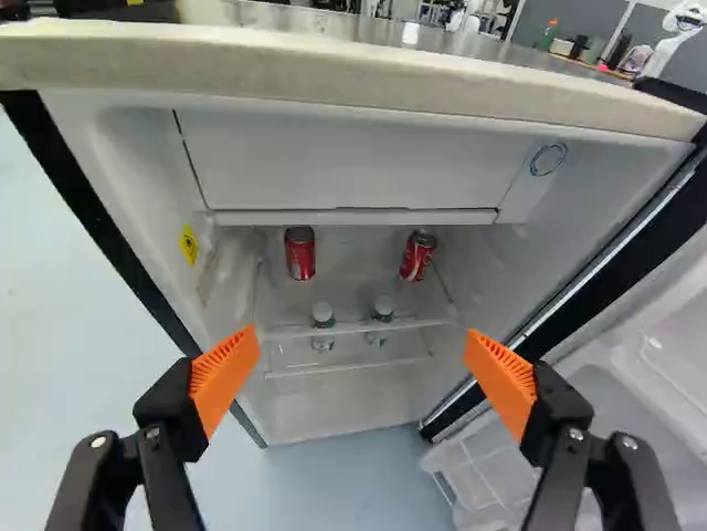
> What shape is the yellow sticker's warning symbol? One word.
Triangle
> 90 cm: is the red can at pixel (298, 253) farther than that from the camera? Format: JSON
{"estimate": false}
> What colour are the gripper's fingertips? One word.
Orange
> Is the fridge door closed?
No, it's open.
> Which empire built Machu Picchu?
Machu Picchu was built by the Inca Empire.
